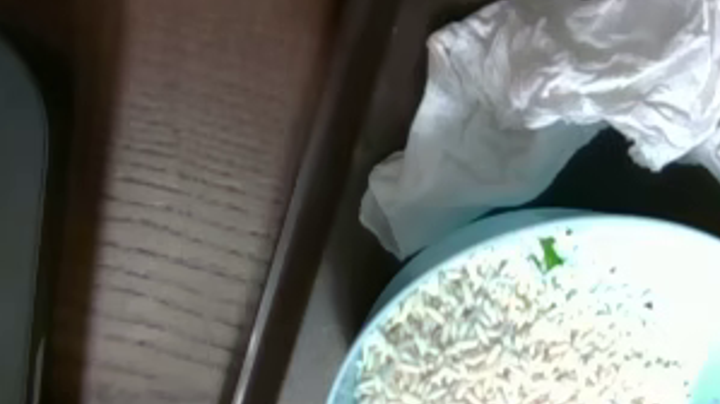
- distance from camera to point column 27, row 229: 8.2 inches.
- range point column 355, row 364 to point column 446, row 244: 1.5 inches.
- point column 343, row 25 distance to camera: 7.9 inches.
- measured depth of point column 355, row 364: 7.8 inches.
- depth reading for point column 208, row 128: 8.2 inches.
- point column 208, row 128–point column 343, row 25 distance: 1.7 inches.
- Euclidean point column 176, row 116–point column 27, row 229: 2.1 inches.
